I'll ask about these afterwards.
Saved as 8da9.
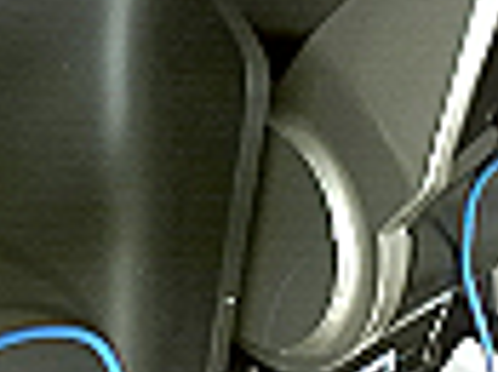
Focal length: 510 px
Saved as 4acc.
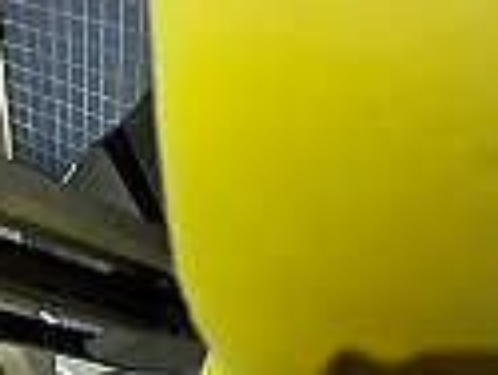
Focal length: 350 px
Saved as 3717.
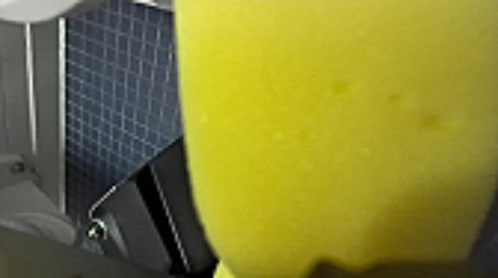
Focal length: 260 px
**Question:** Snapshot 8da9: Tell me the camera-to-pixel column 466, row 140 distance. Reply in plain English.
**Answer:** Close to 170 mm.

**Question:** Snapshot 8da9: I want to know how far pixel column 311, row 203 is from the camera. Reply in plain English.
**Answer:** Estimated at 195 mm.

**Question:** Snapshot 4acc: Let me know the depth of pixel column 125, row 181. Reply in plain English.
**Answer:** It's about 470 mm away.

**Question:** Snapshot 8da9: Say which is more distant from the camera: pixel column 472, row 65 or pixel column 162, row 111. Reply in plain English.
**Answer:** Looks like pixel column 162, row 111.

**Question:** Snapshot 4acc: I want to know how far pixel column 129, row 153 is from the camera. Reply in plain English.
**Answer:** It's about 490 mm away.

